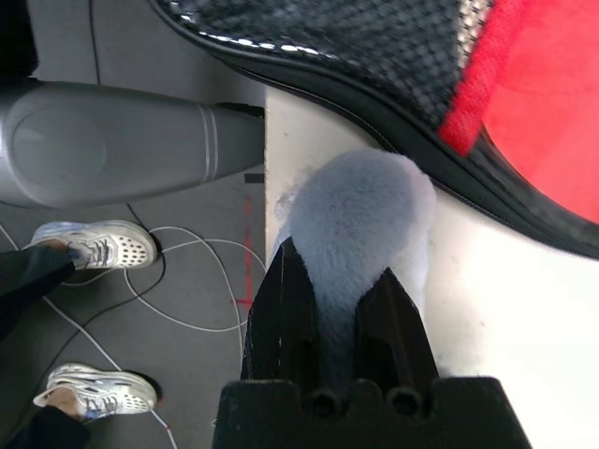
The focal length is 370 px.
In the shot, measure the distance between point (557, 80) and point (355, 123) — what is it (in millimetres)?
68

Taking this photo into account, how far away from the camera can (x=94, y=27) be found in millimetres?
797

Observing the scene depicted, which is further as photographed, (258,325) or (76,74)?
(76,74)

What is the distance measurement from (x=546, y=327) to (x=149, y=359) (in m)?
1.050

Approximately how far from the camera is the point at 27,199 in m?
0.241

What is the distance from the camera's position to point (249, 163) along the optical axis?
397mm

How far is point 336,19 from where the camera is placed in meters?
0.114

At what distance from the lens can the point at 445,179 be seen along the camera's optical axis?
13.4 centimetres

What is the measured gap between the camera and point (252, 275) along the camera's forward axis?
93.5 cm

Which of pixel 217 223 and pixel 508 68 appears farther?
pixel 217 223

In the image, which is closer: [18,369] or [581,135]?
[581,135]

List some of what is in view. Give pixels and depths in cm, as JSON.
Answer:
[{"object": "grey fluffy tuft", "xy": [360, 200], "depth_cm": 10.5}]

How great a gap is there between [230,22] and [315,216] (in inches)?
2.67

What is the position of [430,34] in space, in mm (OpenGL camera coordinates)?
(43, 59, -114)

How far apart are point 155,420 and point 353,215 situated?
47.66 inches

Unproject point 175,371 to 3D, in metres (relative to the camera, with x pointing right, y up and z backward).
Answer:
(-0.330, -0.412, -1.017)

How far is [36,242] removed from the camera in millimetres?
839

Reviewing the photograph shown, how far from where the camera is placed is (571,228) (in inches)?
5.35
